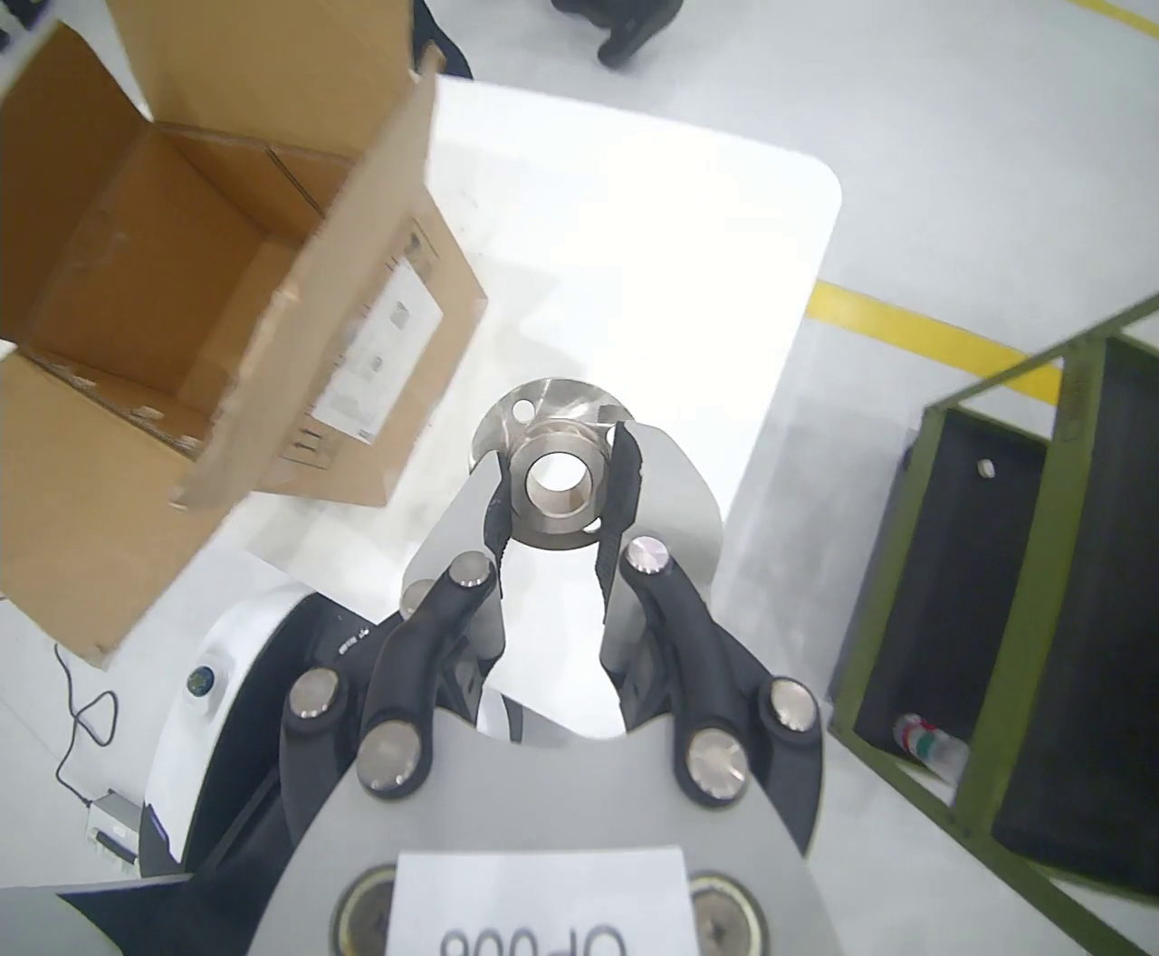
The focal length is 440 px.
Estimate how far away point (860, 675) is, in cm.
74.9
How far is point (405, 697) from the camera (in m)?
0.064
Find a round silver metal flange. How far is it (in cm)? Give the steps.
Position in the image: (545, 423)
Edge pixels: (520, 541), (566, 379)
Size in the image = sqrt((566 - 520)^2 + (541 - 379)^2) = 168 px
True size ≈ 5.1 cm
Distance = focal length * true size / size in the image = 440 * 5.1 / 168 = 13.4 cm
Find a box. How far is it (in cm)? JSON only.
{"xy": [195, 267], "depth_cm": 43.7}
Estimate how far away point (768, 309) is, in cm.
40.2
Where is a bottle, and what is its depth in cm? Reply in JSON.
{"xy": [947, 755], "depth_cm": 62.0}
